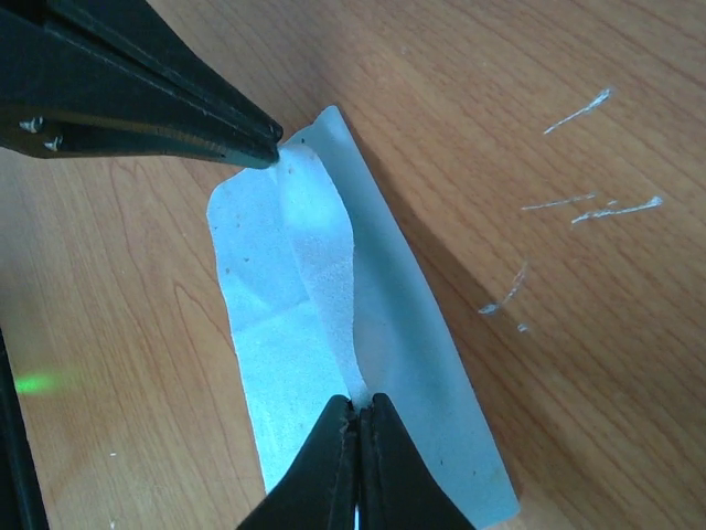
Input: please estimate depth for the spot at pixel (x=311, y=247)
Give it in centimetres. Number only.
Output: 14.1
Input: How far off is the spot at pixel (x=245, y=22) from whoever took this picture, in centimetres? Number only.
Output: 18.8
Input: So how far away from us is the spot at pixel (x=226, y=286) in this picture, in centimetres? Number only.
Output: 16.7
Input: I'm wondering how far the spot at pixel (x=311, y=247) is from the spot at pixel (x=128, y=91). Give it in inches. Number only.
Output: 2.6
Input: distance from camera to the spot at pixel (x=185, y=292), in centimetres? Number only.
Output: 17.8
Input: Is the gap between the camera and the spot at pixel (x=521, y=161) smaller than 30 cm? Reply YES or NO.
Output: YES.
